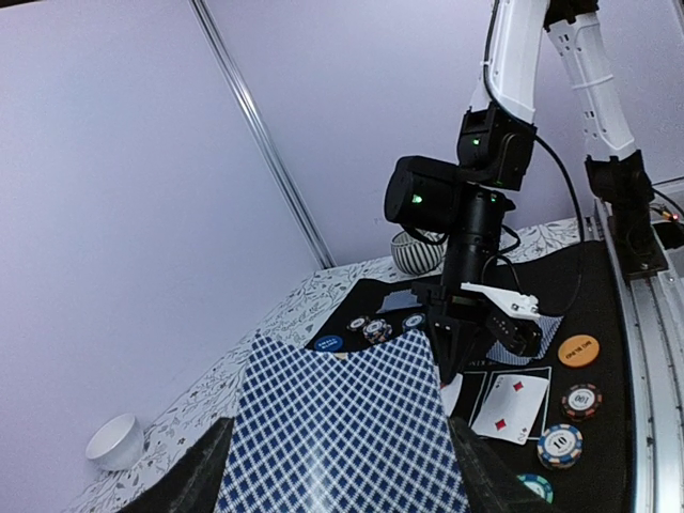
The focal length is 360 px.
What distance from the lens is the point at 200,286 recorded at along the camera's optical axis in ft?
2.491

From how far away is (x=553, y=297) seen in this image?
434 millimetres

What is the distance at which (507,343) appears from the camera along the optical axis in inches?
10.45

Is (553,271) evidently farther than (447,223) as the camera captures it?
Yes

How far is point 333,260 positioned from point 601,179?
2.530ft

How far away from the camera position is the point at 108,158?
0.633m

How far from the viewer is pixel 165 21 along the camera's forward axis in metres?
0.763

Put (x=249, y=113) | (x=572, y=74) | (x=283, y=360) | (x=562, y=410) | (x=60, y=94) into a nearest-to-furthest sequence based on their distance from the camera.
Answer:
1. (x=283, y=360)
2. (x=562, y=410)
3. (x=572, y=74)
4. (x=60, y=94)
5. (x=249, y=113)

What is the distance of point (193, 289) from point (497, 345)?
2.004ft

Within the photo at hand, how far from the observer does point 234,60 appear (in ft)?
2.946

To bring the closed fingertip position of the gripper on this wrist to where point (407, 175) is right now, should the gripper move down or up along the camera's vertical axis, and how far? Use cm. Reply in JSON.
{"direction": "up", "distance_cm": 12.3}

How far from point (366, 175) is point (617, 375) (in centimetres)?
71.3

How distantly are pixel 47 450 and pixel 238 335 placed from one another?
498 mm

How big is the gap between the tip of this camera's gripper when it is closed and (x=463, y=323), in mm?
257

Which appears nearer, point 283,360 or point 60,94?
point 283,360

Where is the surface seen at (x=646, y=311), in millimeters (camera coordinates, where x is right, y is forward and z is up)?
(359, 317, -70)

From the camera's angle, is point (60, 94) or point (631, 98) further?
point (60, 94)

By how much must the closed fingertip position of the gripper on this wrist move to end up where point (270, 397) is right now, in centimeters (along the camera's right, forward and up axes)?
(-2.0, 0.5, 1.0)

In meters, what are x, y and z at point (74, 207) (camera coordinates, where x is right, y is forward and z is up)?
(-0.505, 0.566, 0.084)

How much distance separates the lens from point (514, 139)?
1.051ft

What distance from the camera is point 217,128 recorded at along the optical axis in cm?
86.5

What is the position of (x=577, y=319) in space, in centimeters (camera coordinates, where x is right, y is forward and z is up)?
(29.0, 37.4, -8.2)

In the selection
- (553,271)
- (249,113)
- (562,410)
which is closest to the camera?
(562,410)

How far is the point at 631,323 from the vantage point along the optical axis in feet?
1.048

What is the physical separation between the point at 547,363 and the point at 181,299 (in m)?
0.676

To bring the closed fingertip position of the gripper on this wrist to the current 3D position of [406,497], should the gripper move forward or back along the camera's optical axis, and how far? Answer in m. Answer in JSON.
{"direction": "back", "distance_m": 0.025}

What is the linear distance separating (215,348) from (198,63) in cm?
73.1
